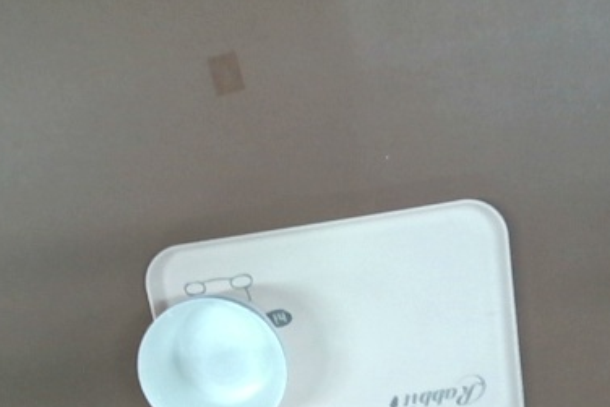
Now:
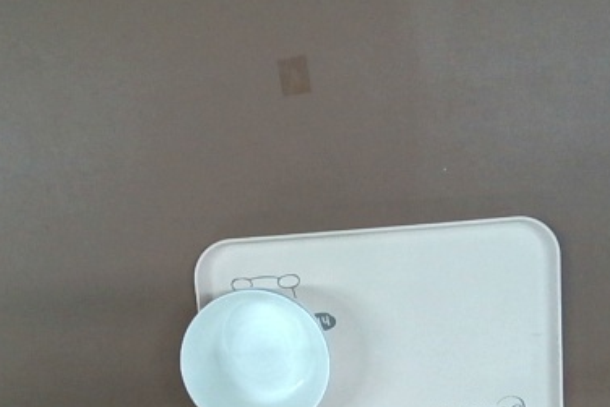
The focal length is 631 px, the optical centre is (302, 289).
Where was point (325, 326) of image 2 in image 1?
[281, 323]
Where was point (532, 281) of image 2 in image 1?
[483, 262]
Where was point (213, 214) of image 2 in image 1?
[158, 221]
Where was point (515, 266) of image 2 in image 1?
[464, 249]
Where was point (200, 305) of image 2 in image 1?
[154, 313]
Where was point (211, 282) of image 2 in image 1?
[164, 289]
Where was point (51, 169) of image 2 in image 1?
out of view
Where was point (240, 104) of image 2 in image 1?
[174, 107]
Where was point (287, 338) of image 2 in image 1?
[244, 338]
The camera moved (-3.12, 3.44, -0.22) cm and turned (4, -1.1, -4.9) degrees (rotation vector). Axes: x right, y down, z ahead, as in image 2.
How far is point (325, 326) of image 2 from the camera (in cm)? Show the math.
In image 1: (281, 323)
Lens distortion: small
Without the rotation = (281, 323) rotated by (-4, 1.1, 4.9) degrees = (288, 366)
Shift in y = 366 − 326 = 40 px
Pixels from centre = 366 − 289 = 77 px
Depth = (focal length × move down − pixels from centre × move ahead) ÷ shift = (631 × 3.44 − 77 × (-0.22)) ÷ 40 = (2170.64 − (-16.94)) ÷ 40 = 2187.58 ÷ 40 = 54.7 cm
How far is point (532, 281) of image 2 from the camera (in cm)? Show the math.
In image 1: (483, 262)
Lens distortion: small
Without the rotation = (483, 262) rotated by (-4, 1.1, 4.9) degrees = (496, 322)
Shift in y = 322 − 281 = 41 px
Pixels from centre = 322 − 289 = 33 px
Depth = (focal length × move down − pixels from centre × move ahead) ÷ shift = (631 × 3.44 − 33 × (-0.22)) ÷ 41 = (2170.64 − (-7.26)) ÷ 41 = 2177.9 ÷ 41 = 53.1 cm
